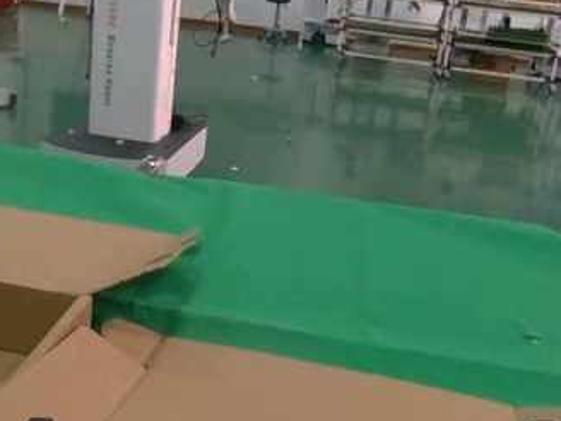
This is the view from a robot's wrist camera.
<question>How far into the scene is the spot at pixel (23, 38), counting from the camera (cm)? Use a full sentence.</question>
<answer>The range from the camera to the spot at pixel (23, 38) is 588.5 cm.</answer>
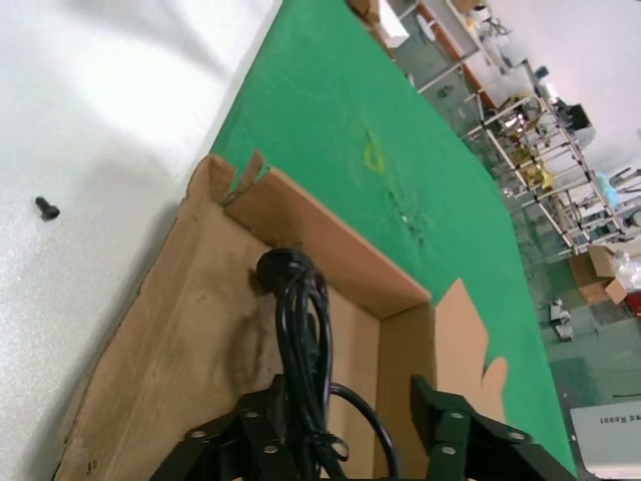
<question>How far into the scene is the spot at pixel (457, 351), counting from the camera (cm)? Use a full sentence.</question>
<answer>The range from the camera to the spot at pixel (457, 351) is 34.2 cm.</answer>
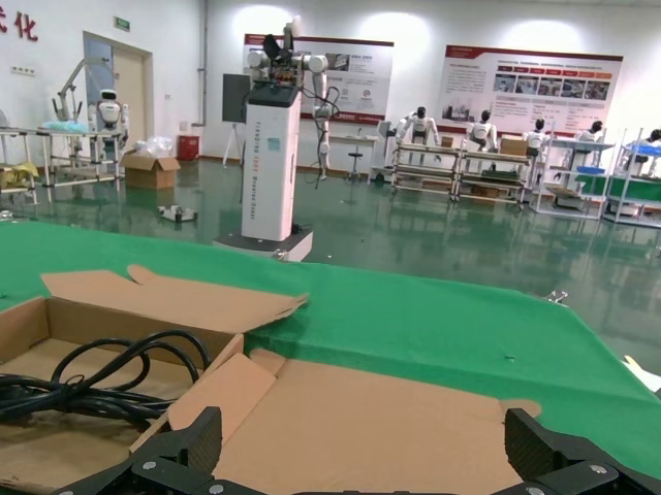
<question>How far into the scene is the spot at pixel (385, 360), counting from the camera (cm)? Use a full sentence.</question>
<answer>The range from the camera to the spot at pixel (385, 360) is 49.6 cm.</answer>
